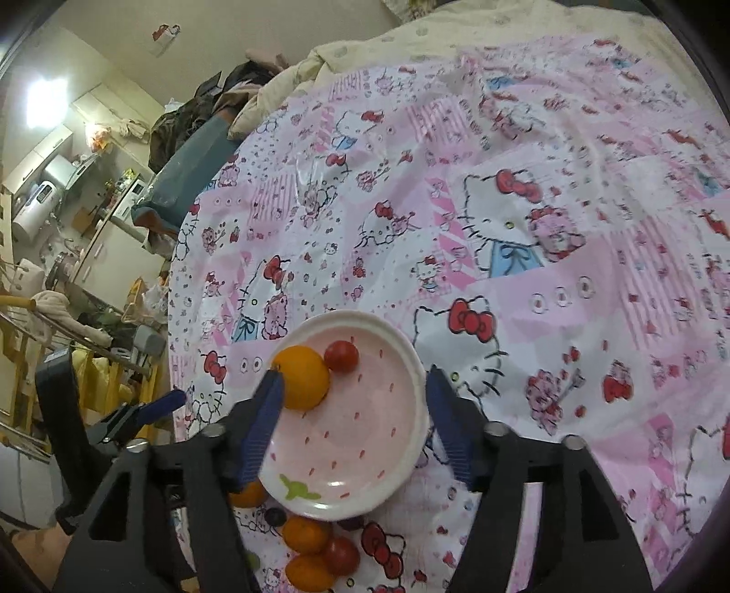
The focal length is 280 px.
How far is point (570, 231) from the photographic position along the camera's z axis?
7.38 inches

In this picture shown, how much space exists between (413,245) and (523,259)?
0.115 m

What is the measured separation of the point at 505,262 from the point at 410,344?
112 millimetres

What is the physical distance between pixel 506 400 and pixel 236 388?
300mm

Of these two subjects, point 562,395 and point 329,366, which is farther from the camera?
point 329,366

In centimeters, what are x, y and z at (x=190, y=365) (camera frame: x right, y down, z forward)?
(-26.2, 9.9, 39.0)

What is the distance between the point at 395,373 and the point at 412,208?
0.190 m

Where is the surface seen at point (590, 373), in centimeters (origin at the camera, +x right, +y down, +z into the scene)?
(17.7, 5.2, 15.0)

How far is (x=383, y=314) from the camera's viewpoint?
27.4cm

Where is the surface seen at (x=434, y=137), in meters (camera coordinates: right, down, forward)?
(0.110, -0.227, 0.326)

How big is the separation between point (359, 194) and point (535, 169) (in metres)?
0.228

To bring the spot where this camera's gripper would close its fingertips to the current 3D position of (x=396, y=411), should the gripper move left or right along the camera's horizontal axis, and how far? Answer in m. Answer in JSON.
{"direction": "right", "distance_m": 0.035}

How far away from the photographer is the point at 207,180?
1.811 ft

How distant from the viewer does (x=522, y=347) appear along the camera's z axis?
185mm

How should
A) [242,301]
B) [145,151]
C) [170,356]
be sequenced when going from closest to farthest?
[242,301], [170,356], [145,151]

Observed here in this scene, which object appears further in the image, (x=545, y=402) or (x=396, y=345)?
(x=396, y=345)

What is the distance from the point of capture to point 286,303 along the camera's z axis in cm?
34.0

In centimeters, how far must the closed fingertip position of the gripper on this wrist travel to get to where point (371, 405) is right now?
12.8

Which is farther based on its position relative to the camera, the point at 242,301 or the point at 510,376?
the point at 242,301

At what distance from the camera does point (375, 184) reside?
354mm

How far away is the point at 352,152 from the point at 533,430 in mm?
430

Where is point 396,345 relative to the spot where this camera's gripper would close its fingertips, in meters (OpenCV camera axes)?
(0.035, -0.001, 0.107)

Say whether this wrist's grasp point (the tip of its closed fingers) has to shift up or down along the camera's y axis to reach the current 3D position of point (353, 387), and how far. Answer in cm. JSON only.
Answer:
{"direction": "down", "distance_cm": 4.4}

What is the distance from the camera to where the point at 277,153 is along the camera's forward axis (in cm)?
52.7

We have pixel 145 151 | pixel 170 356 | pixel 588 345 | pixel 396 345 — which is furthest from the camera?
pixel 145 151

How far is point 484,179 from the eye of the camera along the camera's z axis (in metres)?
0.269

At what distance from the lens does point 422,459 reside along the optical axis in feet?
0.637
